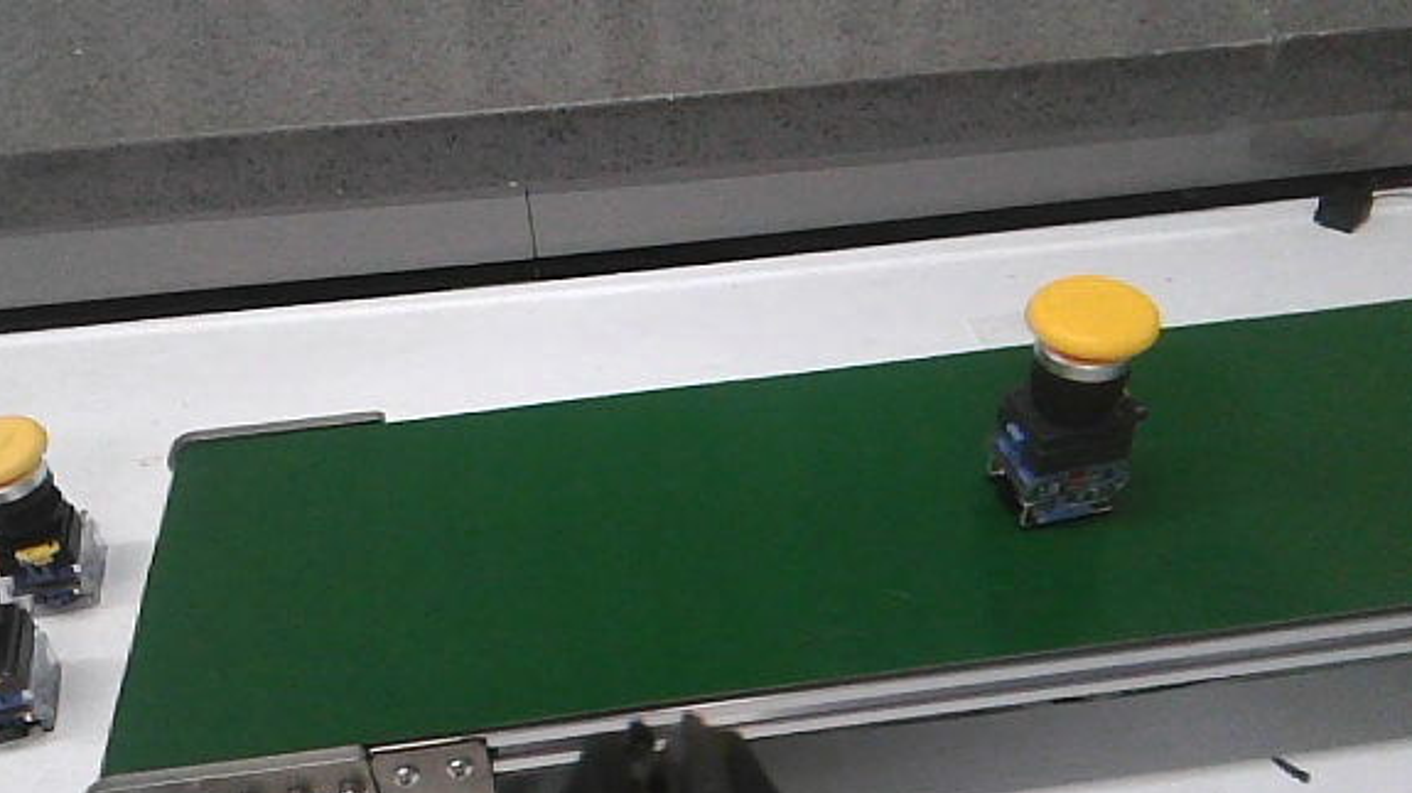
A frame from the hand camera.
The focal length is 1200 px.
Operator: How wide does the hand have to open to take the yellow-capped button at 1089,317?
Robot: 0.037 meters.
